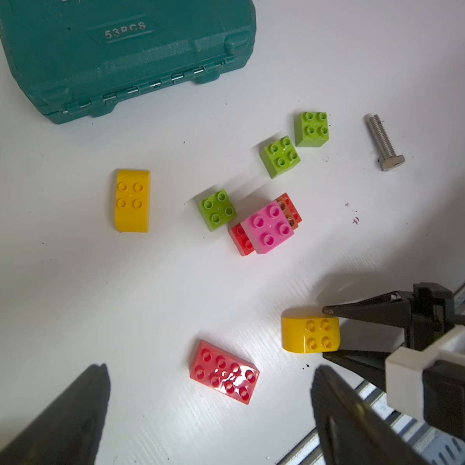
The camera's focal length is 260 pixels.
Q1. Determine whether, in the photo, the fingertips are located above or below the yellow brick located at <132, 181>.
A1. below

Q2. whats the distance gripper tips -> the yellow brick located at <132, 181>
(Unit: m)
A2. 0.212 m

